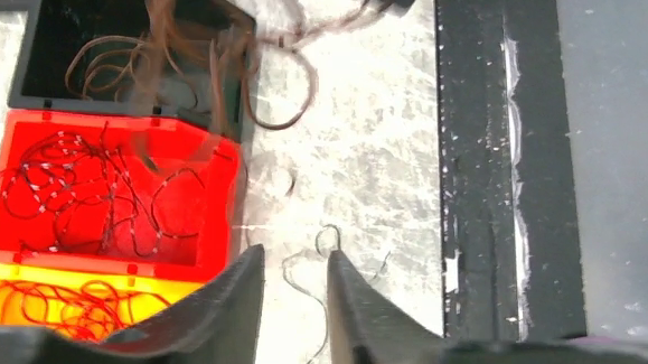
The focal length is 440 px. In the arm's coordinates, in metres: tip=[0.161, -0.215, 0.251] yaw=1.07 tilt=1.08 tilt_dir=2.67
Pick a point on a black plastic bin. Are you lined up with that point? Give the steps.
Black plastic bin: at (76, 10)
Where the gripper would land if lowered straight down: (323, 281)
Error right in the image ≈ -0.224 m
Error up in the image ≈ 0.238 m
Image right, in the arm's axes = (cos(yaw), sin(yaw)) = (cos(1.07), sin(1.07)) = (0.480, 0.877)
Image up, in the arm's axes = (-sin(yaw), cos(yaw)) = (-0.877, 0.480)
Move = error right · image right + error up · image up = -0.224 · (0.480, 0.877) + 0.238 · (-0.877, 0.480) = (-0.316, -0.082) m
Goal = tip + move = (0.161, -0.215) + (-0.316, -0.082) = (-0.155, -0.297) m
Length of the move = √((-0.316)² + (-0.082)²) = 0.326 m
Lined up (within 0.02 m)? 0.326 ≥ 0.02, so no
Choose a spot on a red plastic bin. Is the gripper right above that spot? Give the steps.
Red plastic bin: at (84, 201)
Where the gripper would land if lowered straight down: (323, 281)
Error right in the image ≈ -0.221 m
Error up in the image ≈ 0.071 m
Image right, in the arm's axes = (cos(yaw), sin(yaw)) = (cos(1.07), sin(1.07)) = (0.480, 0.877)
Image up, in the arm's axes = (-sin(yaw), cos(yaw)) = (-0.877, 0.480)
Move = error right · image right + error up · image up = -0.221 · (0.480, 0.877) + 0.071 · (-0.877, 0.480) = (-0.168, -0.160) m
Goal = tip + move = (0.161, -0.215) + (-0.168, -0.160) = (-0.007, -0.375) m
Length of the move = √((-0.168)² + (-0.160)²) = 0.232 m
Lined up (within 0.02 m)? 0.232 ≥ 0.02, so no
